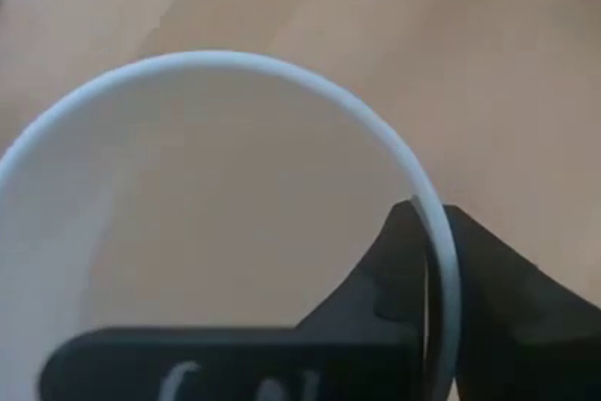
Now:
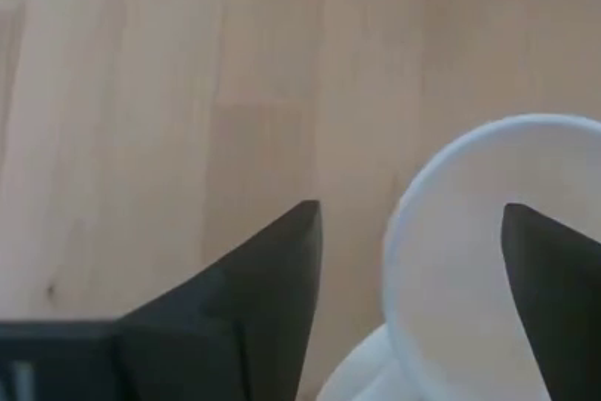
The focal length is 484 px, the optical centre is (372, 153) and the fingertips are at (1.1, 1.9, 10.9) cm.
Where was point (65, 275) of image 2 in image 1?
[16, 2]
